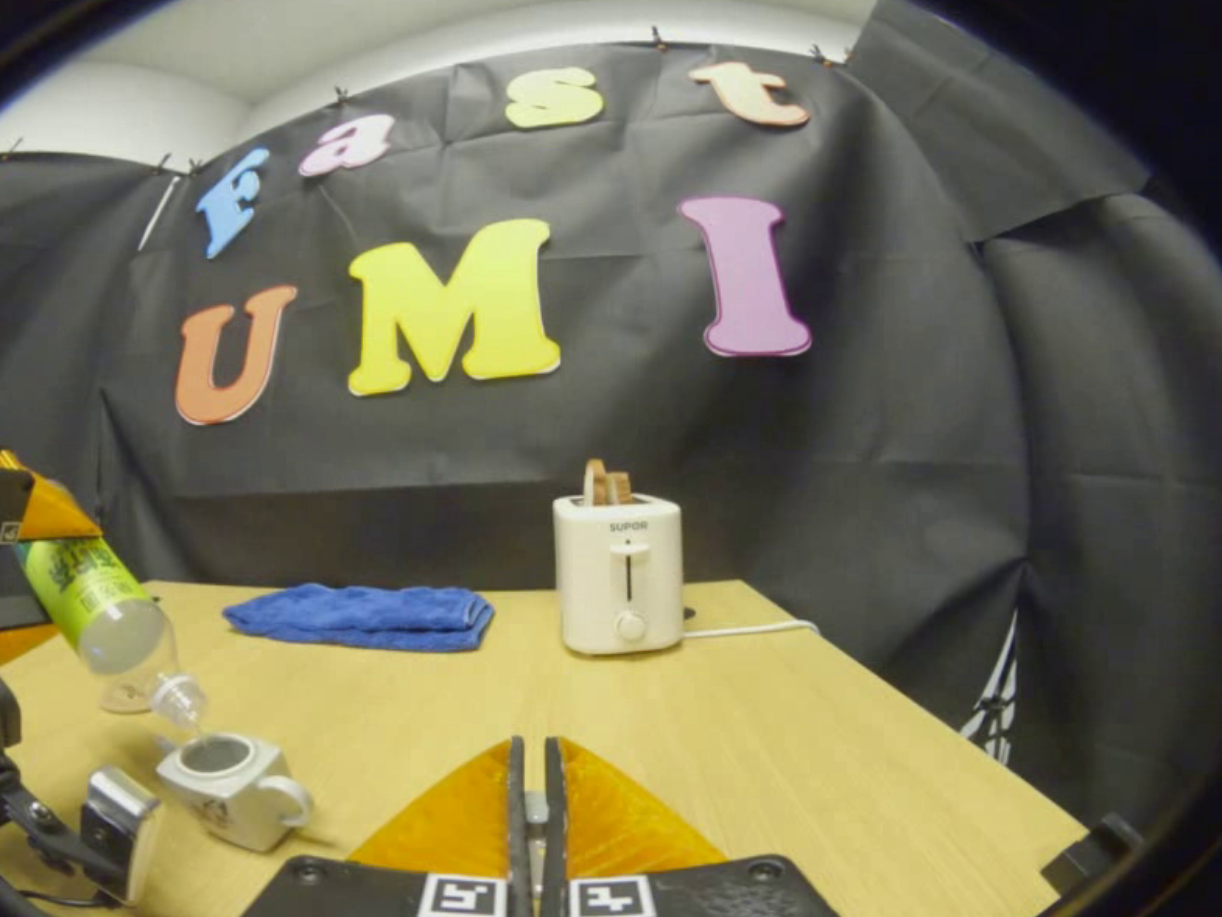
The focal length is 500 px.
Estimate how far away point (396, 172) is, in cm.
71.0
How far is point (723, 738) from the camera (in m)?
0.31
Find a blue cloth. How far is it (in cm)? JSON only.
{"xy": [421, 618], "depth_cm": 55.7}
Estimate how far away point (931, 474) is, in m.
0.57
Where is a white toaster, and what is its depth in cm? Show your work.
Position in the image: (615, 537)
Endpoints: (556, 576), (682, 572)
Span in pixels = sqrt((682 - 556)**2 + (576 - 572)**2) = 126 px
Actual span ~ 12.8 cm
Depth = focal length * actual span / span in pixels = 500 * 12.8 / 126 = 50.8 cm
